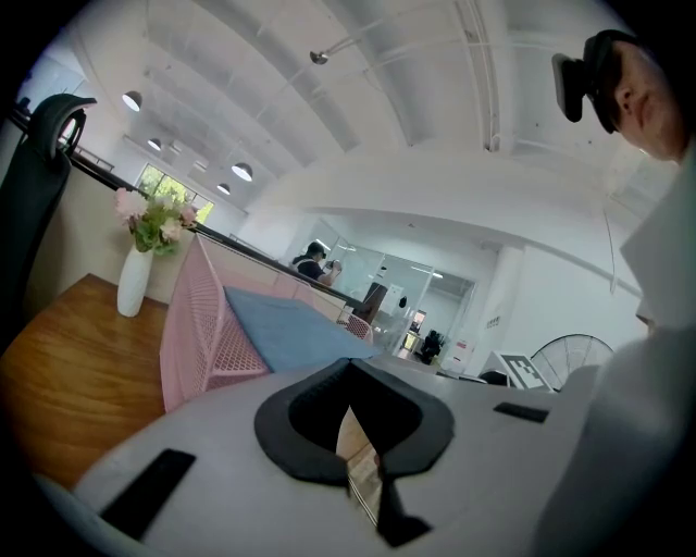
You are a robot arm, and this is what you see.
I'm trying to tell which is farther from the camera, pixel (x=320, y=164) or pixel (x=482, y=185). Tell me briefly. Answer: Pixel (x=320, y=164) is more distant.
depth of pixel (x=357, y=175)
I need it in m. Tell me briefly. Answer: Estimated at 2.48 m.
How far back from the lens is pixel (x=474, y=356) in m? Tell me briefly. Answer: Looks like 1.52 m.
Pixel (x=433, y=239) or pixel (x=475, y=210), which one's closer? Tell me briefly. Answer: The closer one is pixel (x=475, y=210).
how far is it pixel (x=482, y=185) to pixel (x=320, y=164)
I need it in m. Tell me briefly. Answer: 3.31 m or so.
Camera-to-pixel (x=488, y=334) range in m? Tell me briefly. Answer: The camera is 1.41 m from pixel (x=488, y=334).
